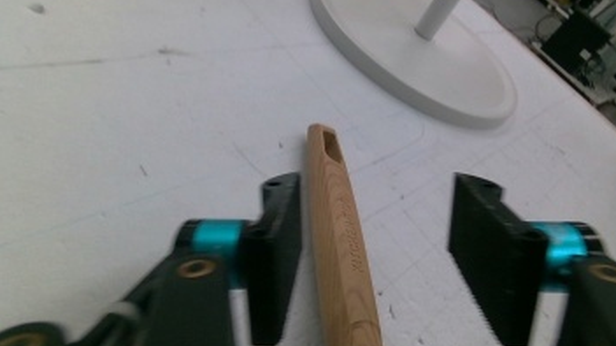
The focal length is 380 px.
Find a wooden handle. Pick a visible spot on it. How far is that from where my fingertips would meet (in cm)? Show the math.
Where the fingertips would meet: pixel (373, 213), depth ~ 11.4 cm
Wooden handle: pixel (350, 315), depth ~ 13.0 cm
Forward = object depth - fingertip depth = 13.0 - 11.4 = 1.6 cm
Right of the fingertips ~ -0.6 cm
Down from the fingertips ~ 3.6 cm
Straight-line distance = sqrt(forward**2 + right**2 + down**2) = sqrt(1.6**2 + (-0.6)**2 + 3.6**2) = 4.0 cm
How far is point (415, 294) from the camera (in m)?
0.173
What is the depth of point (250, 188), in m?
0.168
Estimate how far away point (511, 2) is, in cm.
346.6
